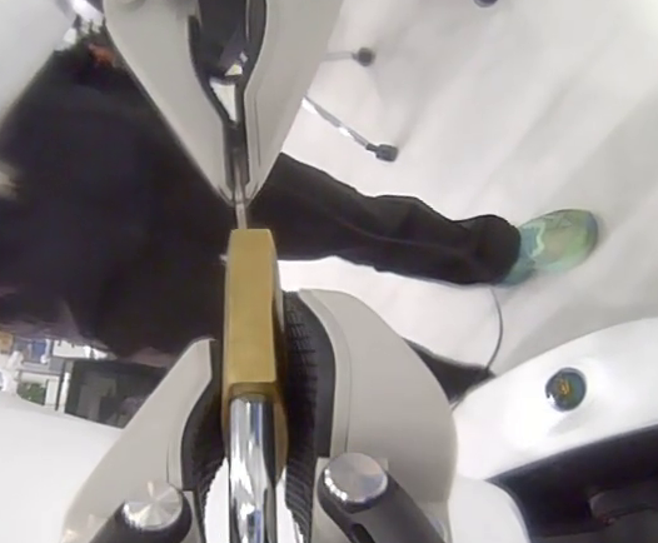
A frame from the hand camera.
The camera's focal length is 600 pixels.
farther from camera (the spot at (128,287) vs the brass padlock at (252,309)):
spot at (128,287)
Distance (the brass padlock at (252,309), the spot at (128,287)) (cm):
77.9
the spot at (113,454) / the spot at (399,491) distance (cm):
4.6
